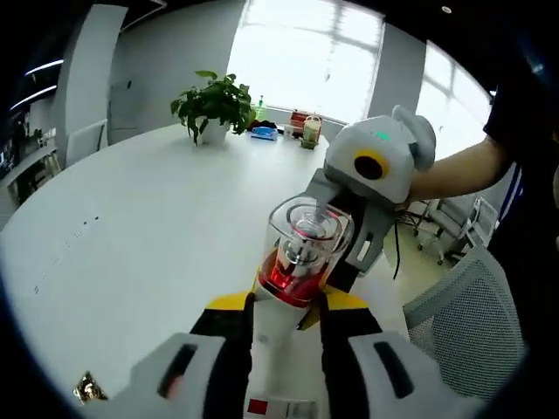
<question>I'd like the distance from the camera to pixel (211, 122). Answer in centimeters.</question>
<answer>66.6</answer>
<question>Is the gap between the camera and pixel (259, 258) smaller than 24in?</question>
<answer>yes</answer>
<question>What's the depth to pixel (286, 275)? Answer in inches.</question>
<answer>3.7</answer>
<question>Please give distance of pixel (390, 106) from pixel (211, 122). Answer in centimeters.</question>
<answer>216.7</answer>
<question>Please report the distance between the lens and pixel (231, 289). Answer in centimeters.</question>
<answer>21.9</answer>
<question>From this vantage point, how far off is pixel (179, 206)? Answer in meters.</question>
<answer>0.340</answer>
